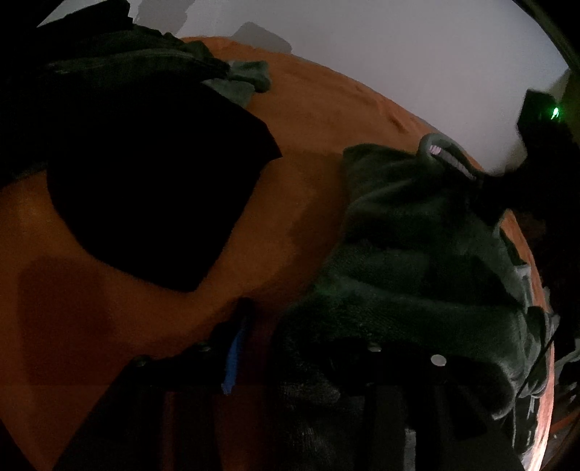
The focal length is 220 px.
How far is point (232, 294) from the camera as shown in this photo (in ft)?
0.37

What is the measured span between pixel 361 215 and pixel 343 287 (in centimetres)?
5.5

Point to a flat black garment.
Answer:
(156, 188)

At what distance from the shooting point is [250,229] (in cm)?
14.0

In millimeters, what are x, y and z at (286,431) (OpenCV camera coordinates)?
(-2, 86, 76)

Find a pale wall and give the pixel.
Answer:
(399, 54)

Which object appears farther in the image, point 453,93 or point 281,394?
point 453,93

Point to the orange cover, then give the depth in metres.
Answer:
(326,120), 0.280 metres

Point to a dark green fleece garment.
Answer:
(417, 254)

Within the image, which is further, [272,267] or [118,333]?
[272,267]

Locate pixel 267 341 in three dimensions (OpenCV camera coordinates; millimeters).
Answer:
(-12, 49, 105)

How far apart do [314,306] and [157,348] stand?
0.08 metres

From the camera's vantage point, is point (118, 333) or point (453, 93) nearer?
point (118, 333)

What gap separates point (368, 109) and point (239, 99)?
1.051 ft

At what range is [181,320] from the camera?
96mm

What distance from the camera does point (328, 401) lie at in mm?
82

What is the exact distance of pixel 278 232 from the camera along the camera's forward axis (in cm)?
14.4

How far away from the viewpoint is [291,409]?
0.08m

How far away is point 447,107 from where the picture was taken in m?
0.65

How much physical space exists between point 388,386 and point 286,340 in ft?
0.18

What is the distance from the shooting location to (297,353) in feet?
0.31
